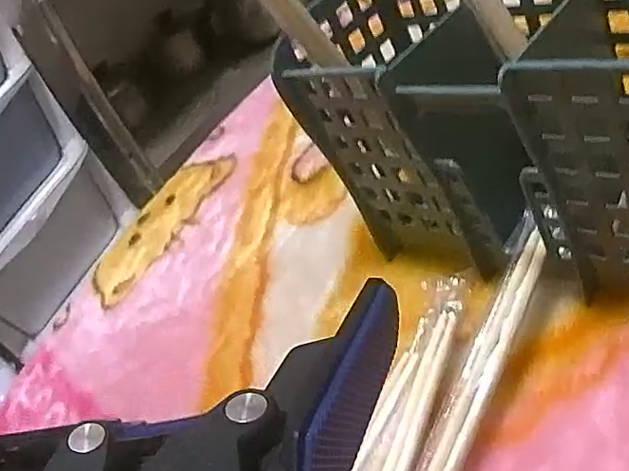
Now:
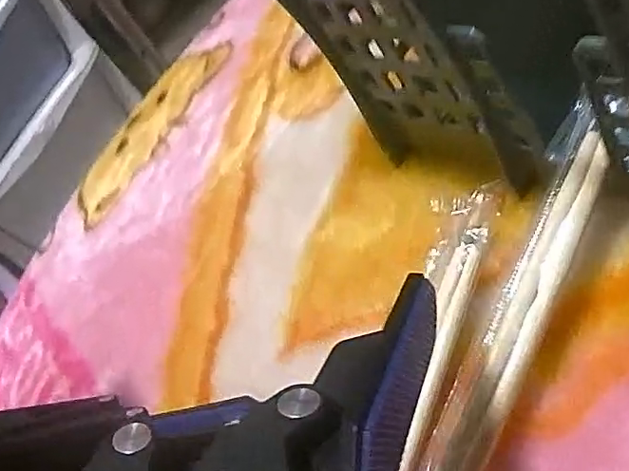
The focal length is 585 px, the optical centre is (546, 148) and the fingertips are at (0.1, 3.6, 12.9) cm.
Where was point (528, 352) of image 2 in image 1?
[492, 387]
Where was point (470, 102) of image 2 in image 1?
[449, 211]
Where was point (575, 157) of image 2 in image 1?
[523, 249]
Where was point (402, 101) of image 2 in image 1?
[396, 210]
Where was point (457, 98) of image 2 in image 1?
[439, 208]
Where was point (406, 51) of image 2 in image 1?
[400, 174]
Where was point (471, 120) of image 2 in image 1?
[448, 224]
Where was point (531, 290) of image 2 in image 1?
[493, 343]
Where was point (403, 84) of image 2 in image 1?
[397, 198]
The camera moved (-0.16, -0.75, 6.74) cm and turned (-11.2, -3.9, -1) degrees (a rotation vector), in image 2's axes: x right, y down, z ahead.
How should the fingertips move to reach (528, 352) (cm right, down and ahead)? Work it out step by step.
Match in image 1: (492, 387)
Lens distortion: too large to triangulate
Estimated depth ≈ 13.5 cm
Right of the camera ≈ -0.4 cm
Down from the camera ≈ 4.9 cm
From the fingertips = (right, down, depth) - fingertips = (-0.4, 4.9, 13.5) - (0.1, 3.6, 12.9) = (-0.5, 1.3, 0.6) cm
Between the fingers? maybe
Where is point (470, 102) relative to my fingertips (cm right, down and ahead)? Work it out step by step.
Match in image 1: (449, 211)
Lens distortion: too large to triangulate
Estimated depth ≈ 16.3 cm
Right of the camera = (x - centre x) × depth / focal length = (470 - 546) × 16.3 / 585 = -2.1 cm
Down from the camera = (y - centre y) × depth / focal length = (102 - 148) × 16.3 / 585 = -1.3 cm
From the fingertips = (right, down, depth) - fingertips = (-2.1, -1.3, 16.3) - (0.1, 3.6, 12.9) = (-2.2, -4.9, 3.4) cm
Between the fingers? no
